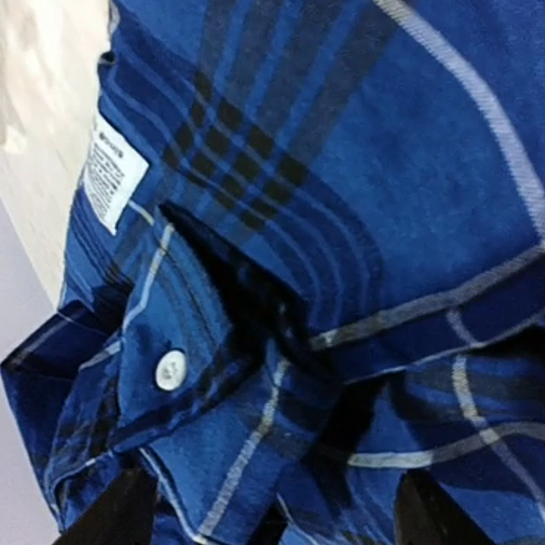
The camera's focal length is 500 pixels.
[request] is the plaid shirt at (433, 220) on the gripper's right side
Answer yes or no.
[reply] Yes.
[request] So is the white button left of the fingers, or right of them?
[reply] Left.
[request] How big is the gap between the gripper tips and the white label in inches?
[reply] 4.6 in.
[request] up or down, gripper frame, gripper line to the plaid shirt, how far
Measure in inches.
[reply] 2.3 in up.
